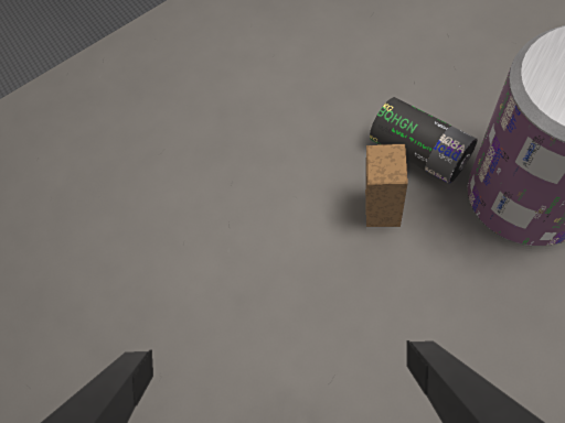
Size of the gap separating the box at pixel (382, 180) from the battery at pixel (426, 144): 1.7 centimeters
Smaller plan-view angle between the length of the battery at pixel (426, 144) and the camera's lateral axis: 40 deg
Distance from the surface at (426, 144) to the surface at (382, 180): 5.8 centimeters
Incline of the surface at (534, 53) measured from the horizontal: 1 deg
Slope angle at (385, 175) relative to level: 0 deg
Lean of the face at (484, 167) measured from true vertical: 0 deg
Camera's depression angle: 62 deg
